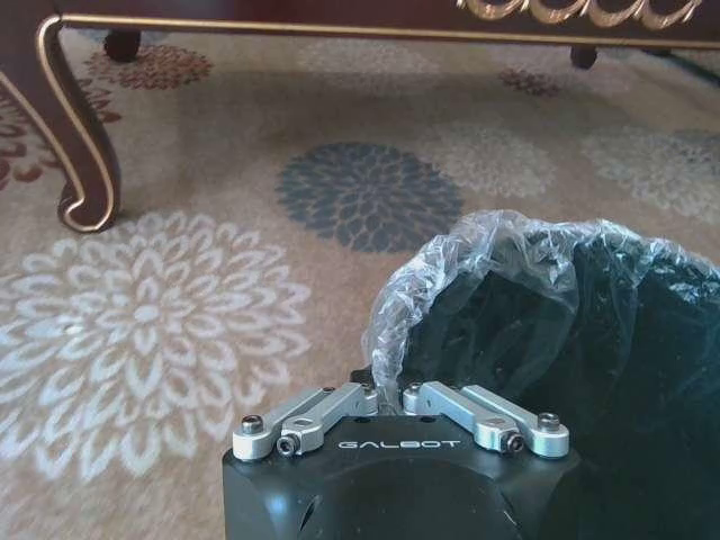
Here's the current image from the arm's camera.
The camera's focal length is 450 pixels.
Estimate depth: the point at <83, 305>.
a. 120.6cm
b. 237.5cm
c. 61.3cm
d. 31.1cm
c

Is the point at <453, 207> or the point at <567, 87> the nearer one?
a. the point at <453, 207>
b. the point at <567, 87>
a

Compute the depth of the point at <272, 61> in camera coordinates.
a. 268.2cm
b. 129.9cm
b

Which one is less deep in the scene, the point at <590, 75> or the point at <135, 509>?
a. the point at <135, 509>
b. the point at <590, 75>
a

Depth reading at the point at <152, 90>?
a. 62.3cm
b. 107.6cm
b

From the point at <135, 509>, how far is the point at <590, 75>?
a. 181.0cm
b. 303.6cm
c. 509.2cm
a

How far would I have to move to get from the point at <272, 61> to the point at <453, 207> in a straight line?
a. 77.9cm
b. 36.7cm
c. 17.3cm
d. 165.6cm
a

